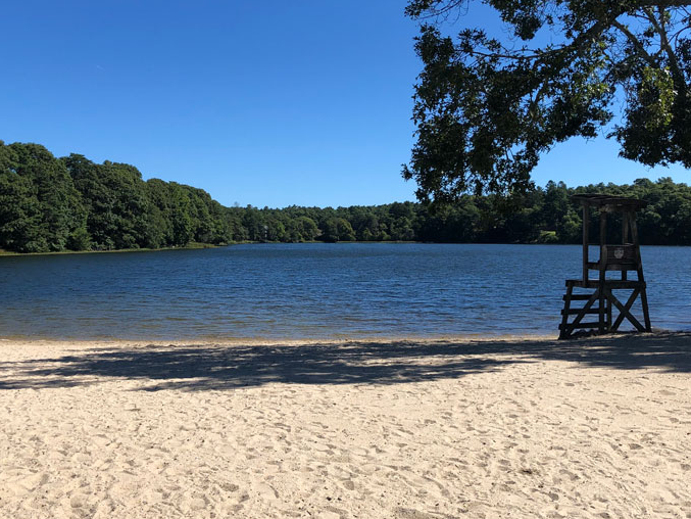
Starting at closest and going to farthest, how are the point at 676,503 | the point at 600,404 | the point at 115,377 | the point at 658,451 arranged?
the point at 676,503
the point at 658,451
the point at 600,404
the point at 115,377

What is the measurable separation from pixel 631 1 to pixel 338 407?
9.88m

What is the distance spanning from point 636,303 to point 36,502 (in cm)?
2632

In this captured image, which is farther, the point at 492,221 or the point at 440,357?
the point at 492,221

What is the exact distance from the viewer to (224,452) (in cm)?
558

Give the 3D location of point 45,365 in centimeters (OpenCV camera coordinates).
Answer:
(-591, 208, 1089)

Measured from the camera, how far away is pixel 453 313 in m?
23.6

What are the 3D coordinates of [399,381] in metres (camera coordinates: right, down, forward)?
(0.80, 1.85, 8.77)

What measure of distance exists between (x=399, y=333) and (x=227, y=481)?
13.9m

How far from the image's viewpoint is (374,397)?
770 cm

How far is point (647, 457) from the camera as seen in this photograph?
212 inches

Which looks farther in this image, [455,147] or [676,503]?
[455,147]

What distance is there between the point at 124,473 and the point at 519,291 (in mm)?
30166

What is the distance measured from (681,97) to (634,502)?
11.2m

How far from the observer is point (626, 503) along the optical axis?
14.7 ft

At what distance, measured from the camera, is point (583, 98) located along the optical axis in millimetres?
11403

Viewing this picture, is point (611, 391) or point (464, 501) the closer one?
point (464, 501)

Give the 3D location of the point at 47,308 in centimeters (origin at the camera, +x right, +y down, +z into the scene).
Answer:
(-1297, 212, 2406)

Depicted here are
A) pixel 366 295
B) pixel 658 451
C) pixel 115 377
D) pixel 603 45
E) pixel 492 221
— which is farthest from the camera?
pixel 366 295

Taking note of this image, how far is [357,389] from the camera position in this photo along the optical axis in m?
8.22

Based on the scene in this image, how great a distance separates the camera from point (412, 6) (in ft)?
41.4

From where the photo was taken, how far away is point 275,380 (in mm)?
9065

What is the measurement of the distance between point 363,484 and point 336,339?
12.1 m
